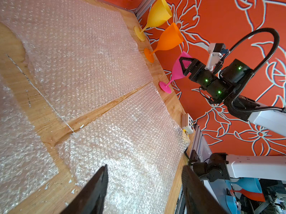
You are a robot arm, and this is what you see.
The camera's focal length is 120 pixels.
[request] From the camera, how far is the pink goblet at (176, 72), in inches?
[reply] 21in
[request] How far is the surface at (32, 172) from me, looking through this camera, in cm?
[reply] 19cm
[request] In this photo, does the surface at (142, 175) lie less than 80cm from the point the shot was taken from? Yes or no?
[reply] yes
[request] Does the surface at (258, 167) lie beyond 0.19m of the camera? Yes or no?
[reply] yes
